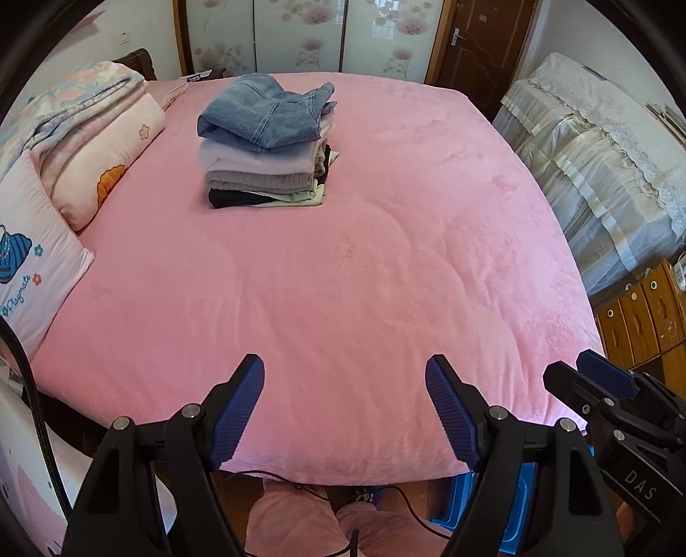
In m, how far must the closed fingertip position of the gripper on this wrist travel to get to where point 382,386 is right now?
0.30

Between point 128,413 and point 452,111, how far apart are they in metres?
1.58

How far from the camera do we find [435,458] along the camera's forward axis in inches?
14.10

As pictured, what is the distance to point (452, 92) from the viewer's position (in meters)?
1.19

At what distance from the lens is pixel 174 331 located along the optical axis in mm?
413

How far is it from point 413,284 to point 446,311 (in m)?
0.08

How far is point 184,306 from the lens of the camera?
43.8 cm

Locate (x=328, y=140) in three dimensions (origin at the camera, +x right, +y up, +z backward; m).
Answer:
(-0.044, 0.475, -0.740)

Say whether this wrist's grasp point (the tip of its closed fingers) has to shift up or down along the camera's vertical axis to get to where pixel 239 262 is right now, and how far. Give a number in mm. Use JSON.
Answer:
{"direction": "up", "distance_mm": 92}

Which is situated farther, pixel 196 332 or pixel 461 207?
pixel 461 207

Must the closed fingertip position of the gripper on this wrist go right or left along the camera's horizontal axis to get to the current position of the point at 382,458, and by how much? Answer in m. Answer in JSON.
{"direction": "right", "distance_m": 0.063}

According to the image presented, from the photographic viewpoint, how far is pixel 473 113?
1.02 m

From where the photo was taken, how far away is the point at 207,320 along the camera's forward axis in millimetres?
429

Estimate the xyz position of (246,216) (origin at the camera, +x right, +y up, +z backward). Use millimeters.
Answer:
(-215, 168, -553)

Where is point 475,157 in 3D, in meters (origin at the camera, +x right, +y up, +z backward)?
(0.468, 0.472, -0.763)

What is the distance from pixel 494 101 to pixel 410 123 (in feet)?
8.00

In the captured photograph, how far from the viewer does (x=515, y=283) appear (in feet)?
1.68

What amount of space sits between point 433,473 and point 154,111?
1438mm

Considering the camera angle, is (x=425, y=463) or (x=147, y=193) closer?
(x=425, y=463)

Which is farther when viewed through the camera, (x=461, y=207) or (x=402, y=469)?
(x=461, y=207)

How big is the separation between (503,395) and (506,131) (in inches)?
75.85

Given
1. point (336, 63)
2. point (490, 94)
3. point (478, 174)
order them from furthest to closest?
point (490, 94), point (336, 63), point (478, 174)

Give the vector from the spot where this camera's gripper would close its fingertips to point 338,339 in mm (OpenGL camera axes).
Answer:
(-5, -44, -301)

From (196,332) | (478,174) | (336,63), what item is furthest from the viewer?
(336,63)

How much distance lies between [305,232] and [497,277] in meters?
0.43

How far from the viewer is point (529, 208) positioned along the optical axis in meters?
0.65

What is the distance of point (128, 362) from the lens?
0.37 m
